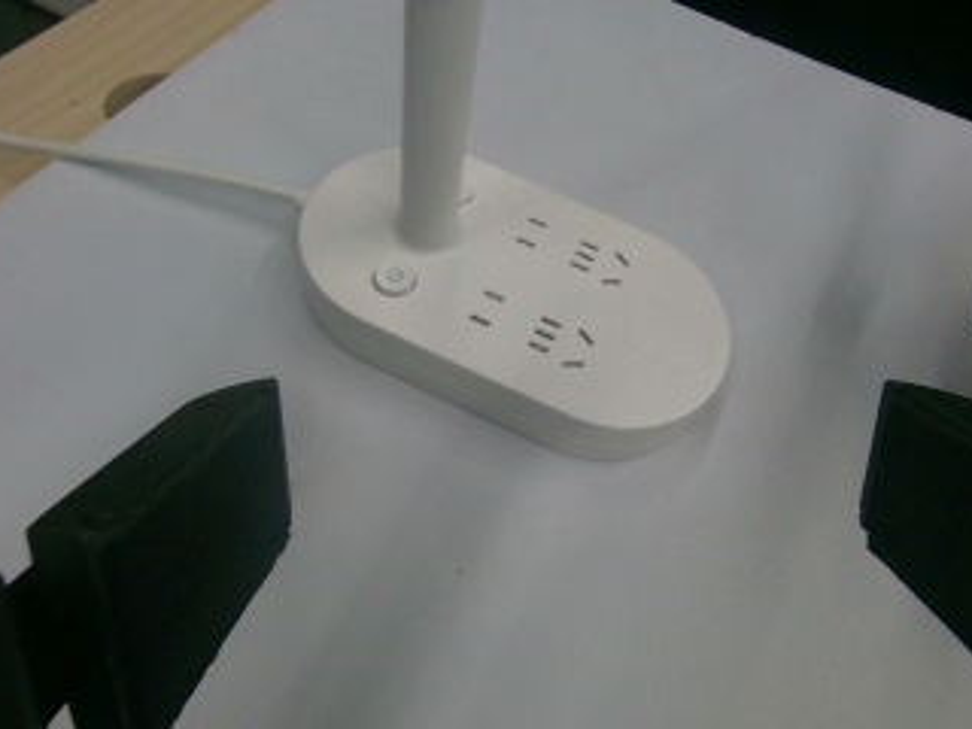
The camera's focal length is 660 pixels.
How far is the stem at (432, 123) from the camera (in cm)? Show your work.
True span ≈ 2.1 cm
Opposite edges: (401, 122), (464, 125)
Span in the image = √((464 − 401)² + (125 − 122)²) = 63 px
Distance from the camera = focal length × true span / span in the image = 660 × 2.1 / 63 = 22.0 cm
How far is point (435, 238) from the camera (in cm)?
25.4
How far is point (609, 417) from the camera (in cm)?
23.4
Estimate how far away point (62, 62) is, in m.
0.360
